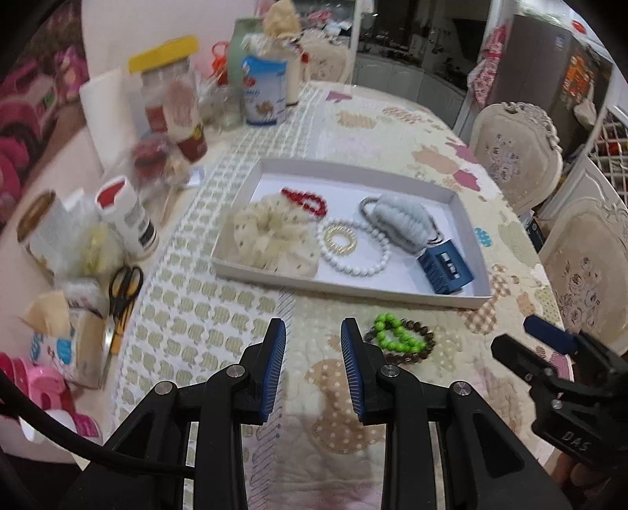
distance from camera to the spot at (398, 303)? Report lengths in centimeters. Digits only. 26.5
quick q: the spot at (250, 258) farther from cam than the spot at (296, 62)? no
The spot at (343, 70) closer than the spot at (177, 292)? no
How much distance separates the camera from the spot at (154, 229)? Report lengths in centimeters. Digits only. 27.9
